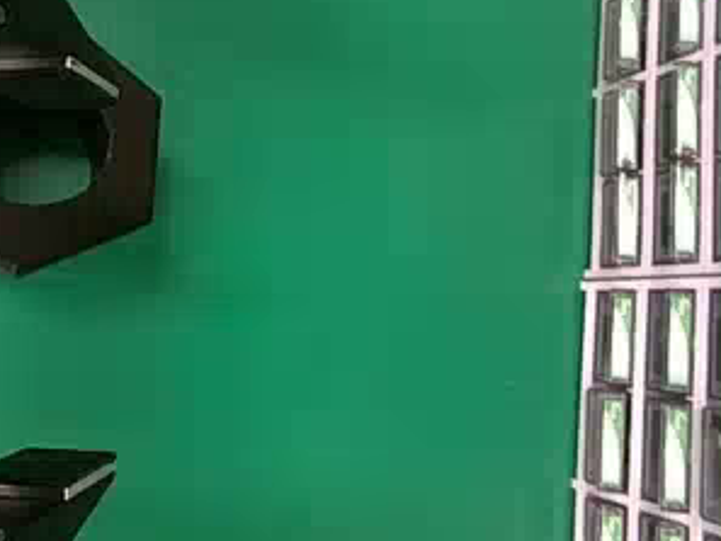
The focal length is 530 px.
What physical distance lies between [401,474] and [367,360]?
79 millimetres

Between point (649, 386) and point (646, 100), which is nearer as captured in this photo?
point (649, 386)

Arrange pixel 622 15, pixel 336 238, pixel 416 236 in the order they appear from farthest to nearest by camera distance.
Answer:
pixel 622 15, pixel 416 236, pixel 336 238

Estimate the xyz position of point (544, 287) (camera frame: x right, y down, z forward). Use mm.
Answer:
(147, 14, 416)

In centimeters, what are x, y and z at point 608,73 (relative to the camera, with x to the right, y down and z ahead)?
(20.8, -16.5, 43.9)

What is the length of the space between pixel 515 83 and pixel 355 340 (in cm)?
24.6

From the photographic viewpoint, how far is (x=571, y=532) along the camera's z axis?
1.344 feet

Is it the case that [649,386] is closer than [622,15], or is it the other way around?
[649,386]

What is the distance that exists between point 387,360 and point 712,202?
0.829ft

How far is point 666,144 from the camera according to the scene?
1.300 feet

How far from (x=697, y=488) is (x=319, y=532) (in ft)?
0.821

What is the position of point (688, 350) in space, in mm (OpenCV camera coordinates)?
(226, 56, 358)

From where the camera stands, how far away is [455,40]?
0.395 m

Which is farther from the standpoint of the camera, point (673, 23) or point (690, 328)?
point (673, 23)

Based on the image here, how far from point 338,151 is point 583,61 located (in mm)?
258

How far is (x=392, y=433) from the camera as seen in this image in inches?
13.48

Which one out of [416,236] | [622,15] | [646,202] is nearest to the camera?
[416,236]

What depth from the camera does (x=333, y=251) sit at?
33.8 cm

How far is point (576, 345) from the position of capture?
428 millimetres

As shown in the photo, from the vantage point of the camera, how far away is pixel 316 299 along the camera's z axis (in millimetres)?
330

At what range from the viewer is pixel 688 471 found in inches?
13.67

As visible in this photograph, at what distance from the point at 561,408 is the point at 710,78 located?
0.269 m

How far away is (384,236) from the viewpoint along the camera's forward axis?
355 mm
